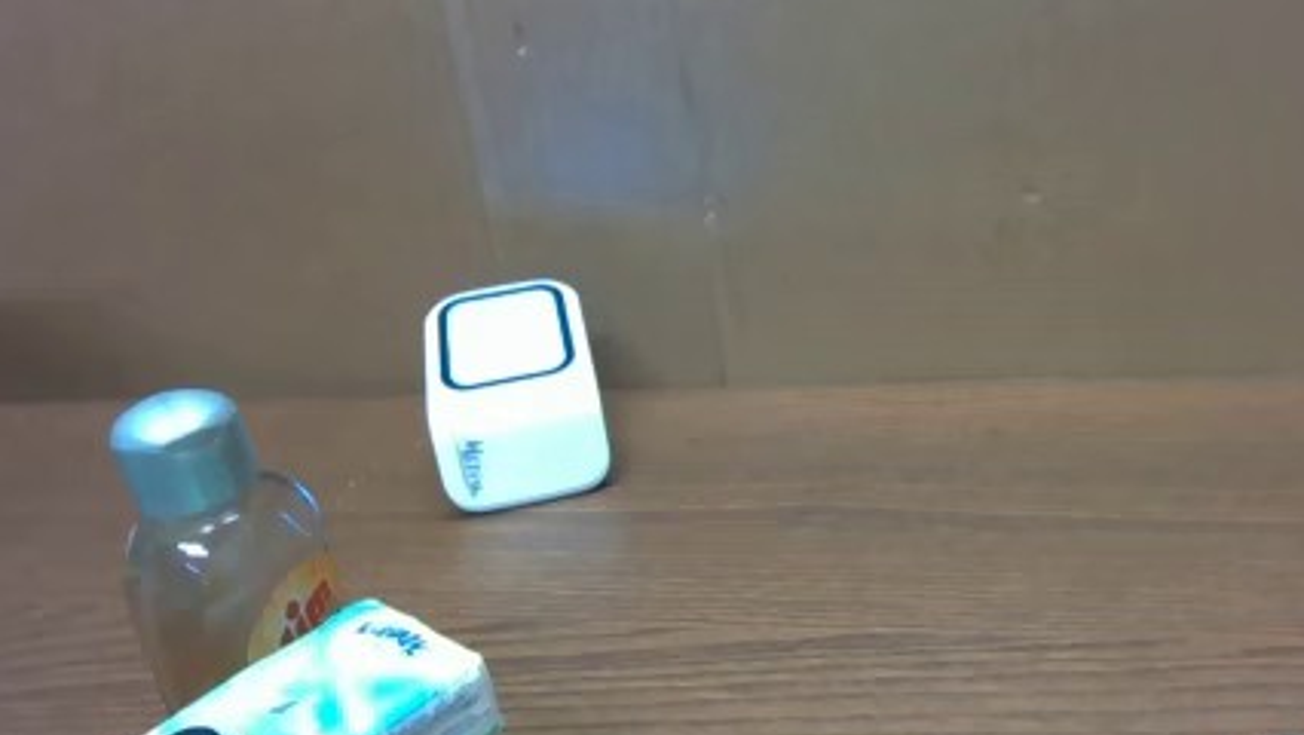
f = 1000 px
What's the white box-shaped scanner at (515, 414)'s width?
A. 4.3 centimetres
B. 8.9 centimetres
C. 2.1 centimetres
B
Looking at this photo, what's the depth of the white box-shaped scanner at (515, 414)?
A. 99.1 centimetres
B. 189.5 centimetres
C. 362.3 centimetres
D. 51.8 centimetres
D
